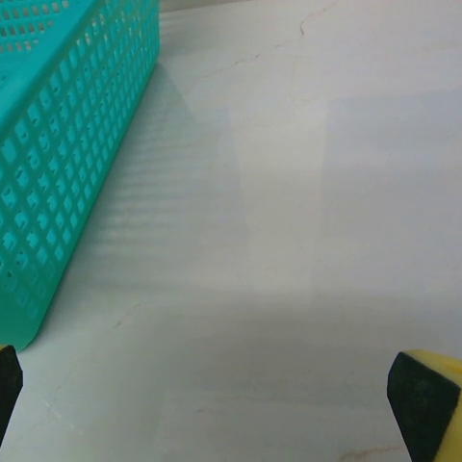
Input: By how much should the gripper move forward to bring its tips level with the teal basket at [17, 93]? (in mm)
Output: 62
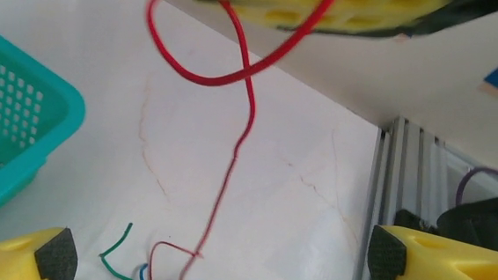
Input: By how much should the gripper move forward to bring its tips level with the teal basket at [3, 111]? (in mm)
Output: 219
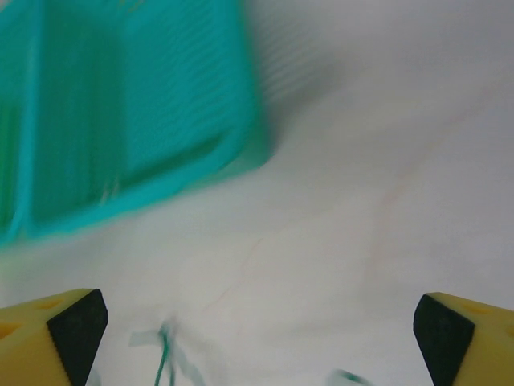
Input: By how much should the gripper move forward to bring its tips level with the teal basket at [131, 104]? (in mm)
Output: 353
